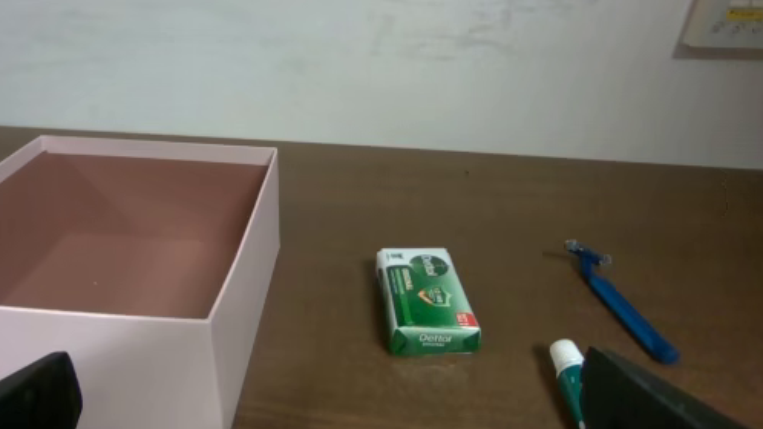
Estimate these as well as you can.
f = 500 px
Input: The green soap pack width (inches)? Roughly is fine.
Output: approximately 2 in
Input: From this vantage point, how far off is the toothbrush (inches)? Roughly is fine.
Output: approximately 16 in
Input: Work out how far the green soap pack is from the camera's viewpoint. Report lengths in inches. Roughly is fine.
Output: approximately 12 in
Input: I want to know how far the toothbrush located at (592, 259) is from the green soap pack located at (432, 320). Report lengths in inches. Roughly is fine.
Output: approximately 7 in
